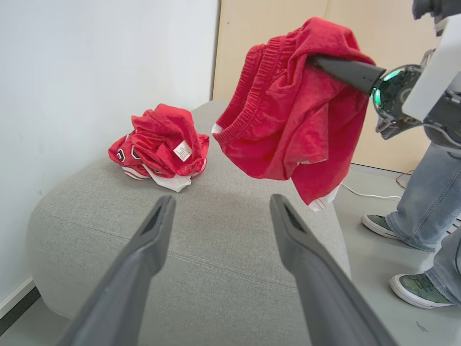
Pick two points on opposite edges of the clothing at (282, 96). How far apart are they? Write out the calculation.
True size ≈ 14.2 cm
Endpoints: (240, 77), (360, 132)
Size in the image = √((360 - 240)² + (132 - 77)²) = 132 px
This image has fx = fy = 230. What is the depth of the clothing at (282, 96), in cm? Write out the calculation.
Depth = focal length × true size / size in the image = 230 × 14.2 / 132 = 24.7 cm
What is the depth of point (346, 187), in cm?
131.8
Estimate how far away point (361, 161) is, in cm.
159.0
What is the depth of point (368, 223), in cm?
99.5
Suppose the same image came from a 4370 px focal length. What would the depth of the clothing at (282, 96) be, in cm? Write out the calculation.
Depth = focal length × true size / size in the image = 4370 × 14.2 / 132 = 470.1 cm
